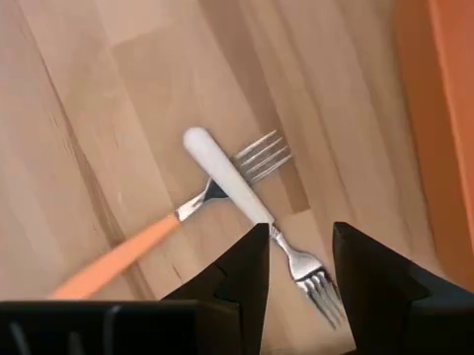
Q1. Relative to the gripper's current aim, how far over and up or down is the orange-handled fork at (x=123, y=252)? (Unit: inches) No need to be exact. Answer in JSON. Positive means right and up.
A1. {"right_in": -5, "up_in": -3}

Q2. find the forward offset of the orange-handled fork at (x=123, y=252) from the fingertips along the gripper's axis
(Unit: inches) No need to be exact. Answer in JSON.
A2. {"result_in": 4}

